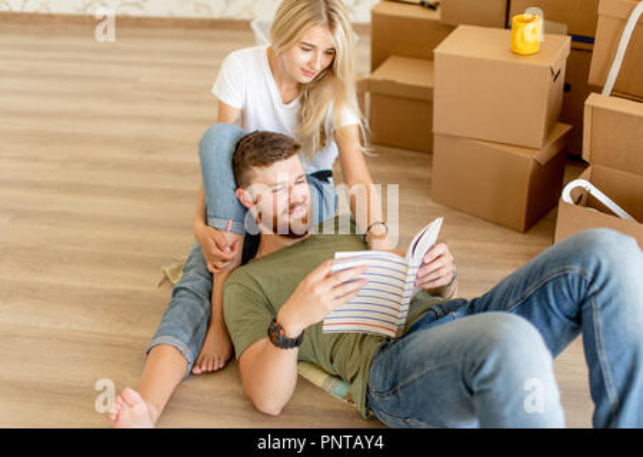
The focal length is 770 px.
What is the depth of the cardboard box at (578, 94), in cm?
233.2
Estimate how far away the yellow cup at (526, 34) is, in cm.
199.3
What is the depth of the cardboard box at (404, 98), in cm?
252.1
